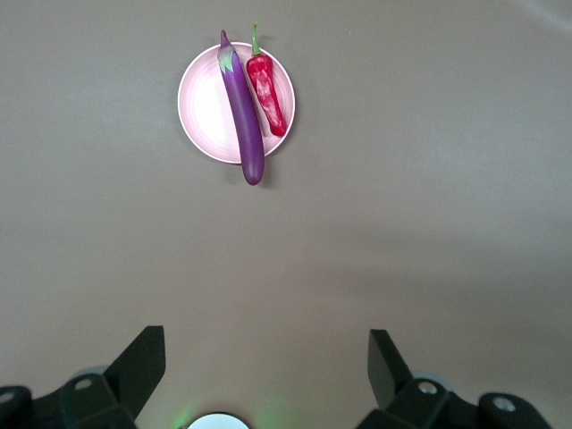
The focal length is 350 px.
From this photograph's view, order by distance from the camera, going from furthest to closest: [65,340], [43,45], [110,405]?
[65,340] > [43,45] > [110,405]

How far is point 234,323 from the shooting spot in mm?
673

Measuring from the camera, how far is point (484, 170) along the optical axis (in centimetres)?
63.8

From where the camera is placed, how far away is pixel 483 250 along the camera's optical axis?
661 mm

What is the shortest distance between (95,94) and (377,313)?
2.150 feet

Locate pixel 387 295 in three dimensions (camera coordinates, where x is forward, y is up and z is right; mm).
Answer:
(671, -149, 191)

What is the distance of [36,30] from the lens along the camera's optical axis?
0.582m

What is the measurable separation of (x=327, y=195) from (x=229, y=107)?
0.234 m

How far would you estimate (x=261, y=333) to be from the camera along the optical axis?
2.224ft

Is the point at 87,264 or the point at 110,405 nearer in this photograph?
the point at 110,405

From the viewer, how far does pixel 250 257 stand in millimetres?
653

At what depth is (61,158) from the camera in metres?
0.616

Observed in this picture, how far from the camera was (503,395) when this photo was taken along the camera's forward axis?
0.098m

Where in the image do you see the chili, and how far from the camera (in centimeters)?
(267,90), 56.3 centimeters

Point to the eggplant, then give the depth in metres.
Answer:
[243,106], 0.553 metres

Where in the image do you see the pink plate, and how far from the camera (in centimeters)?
(201, 104), 60.1 centimeters

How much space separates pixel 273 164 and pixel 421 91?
29.3cm

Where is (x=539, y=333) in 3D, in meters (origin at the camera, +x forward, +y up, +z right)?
(0.690, -0.232, 0.504)

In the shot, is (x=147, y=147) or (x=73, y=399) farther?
(x=147, y=147)
